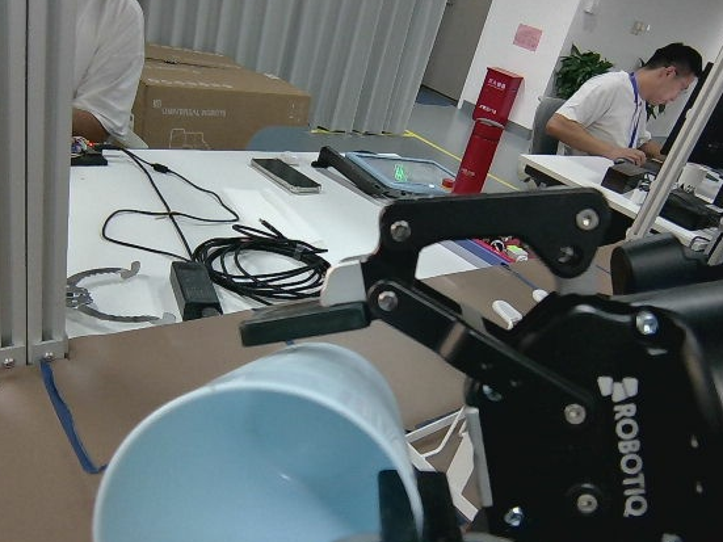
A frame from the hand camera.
line length the point at (442, 534) to the point at (318, 461) (centimetres) ... 8.8
farther of the point at (64, 479) and the point at (257, 339) ... point at (64, 479)
distance camera to the point at (318, 461) (centimetres) ... 20.5
deeper object, the point at (17, 80) vs the point at (442, 534) ... point at (17, 80)
depth to the point at (634, 408) (centimetres) ... 15.7
the point at (453, 536) camera range (centimetres) ... 12.3
distance the point at (17, 80) to the point at (634, 408) (centimetres) ... 43.1
3D distance between the point at (257, 339) and the point at (64, 479) (centimetres) ... 36.1
